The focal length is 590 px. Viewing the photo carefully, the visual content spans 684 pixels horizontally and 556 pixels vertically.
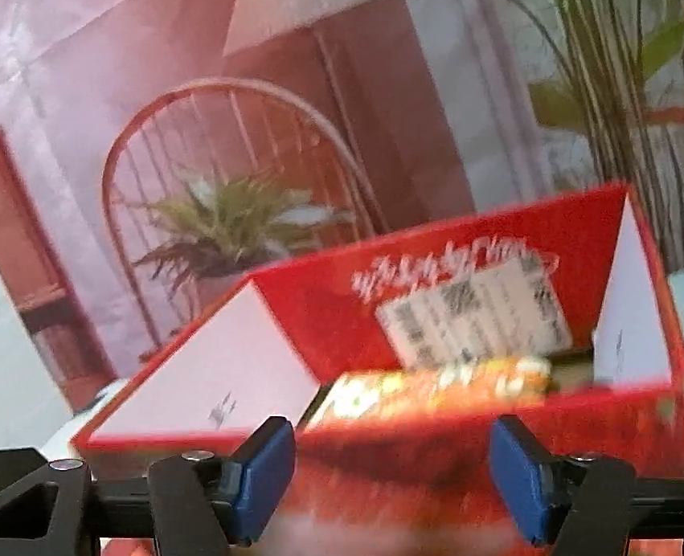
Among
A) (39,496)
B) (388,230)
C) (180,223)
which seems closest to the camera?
(39,496)

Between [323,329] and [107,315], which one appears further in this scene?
[107,315]

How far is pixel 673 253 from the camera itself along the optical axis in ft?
1.986

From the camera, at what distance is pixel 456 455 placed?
0.211 metres

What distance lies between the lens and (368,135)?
684 millimetres

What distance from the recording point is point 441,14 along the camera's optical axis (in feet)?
1.956

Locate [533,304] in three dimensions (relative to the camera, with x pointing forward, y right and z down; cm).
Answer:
(41.8, 13.7, 1.9)

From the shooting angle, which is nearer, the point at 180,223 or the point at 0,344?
the point at 180,223

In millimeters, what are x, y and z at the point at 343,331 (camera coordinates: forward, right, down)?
(490, 1, 44)

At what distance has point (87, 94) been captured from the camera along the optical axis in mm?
788

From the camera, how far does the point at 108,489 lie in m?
0.085

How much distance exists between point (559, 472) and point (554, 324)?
0.350m

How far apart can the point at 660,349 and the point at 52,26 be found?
0.879m

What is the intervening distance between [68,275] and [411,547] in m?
0.871

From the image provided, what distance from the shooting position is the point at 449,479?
0.217 meters

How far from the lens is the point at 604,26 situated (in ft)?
1.778

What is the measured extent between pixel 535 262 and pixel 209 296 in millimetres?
564

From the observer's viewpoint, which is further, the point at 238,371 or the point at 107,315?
the point at 107,315

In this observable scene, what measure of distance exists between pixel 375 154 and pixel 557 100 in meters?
0.218

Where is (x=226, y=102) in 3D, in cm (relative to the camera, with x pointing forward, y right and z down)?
(72.4, -14.7, -21.9)

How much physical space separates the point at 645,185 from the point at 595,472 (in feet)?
1.968

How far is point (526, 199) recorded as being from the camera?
65.5 cm

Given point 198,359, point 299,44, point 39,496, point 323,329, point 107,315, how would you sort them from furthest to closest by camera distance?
point 107,315 → point 299,44 → point 323,329 → point 198,359 → point 39,496
